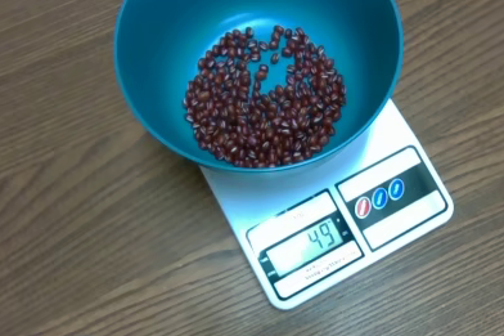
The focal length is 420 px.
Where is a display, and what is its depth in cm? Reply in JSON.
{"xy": [316, 240], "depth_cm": 30.0}
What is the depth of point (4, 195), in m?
0.32
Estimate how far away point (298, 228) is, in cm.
29.9
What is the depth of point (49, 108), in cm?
34.1
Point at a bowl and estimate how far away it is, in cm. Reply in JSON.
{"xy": [176, 16], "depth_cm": 28.3}
